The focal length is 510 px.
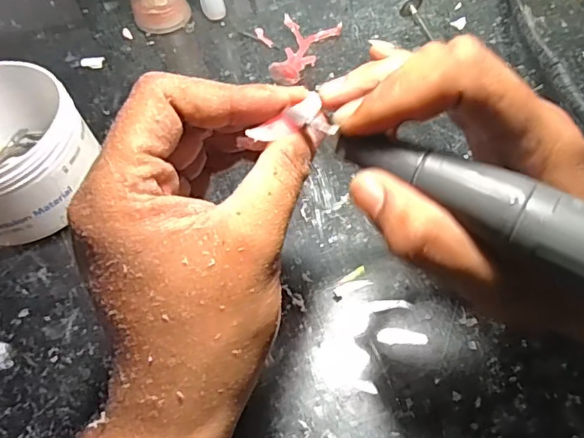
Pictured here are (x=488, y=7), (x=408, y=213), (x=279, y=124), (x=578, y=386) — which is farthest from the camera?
(x=488, y=7)

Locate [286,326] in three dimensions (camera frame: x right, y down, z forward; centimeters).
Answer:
(-0.2, 5.6, 27.0)

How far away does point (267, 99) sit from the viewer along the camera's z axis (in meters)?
0.20

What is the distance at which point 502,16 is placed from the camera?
384mm

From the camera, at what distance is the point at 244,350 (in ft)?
0.60

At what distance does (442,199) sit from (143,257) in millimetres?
99

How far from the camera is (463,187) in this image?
159 millimetres

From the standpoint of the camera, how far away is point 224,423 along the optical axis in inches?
7.34

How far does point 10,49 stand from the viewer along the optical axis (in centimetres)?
42.1

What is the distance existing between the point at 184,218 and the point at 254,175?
0.03m

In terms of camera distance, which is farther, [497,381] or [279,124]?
[497,381]

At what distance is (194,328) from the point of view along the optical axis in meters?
0.17

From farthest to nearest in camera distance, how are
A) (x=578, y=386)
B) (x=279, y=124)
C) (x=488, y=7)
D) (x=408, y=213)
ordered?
(x=488, y=7) > (x=578, y=386) > (x=279, y=124) > (x=408, y=213)

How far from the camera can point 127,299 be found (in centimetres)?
17.4

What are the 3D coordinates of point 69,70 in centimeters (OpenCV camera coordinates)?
(-16.5, -11.2, 39.8)

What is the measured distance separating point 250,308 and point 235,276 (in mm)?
13

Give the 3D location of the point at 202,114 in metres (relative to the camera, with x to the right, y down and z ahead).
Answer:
(-0.031, -0.038, 0.186)

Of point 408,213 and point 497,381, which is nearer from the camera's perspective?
point 408,213

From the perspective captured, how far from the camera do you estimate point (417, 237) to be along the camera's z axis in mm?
159

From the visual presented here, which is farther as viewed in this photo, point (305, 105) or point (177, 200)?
point (305, 105)

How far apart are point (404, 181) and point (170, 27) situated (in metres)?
0.31

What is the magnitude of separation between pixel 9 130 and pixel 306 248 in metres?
0.21

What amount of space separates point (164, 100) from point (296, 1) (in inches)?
11.18
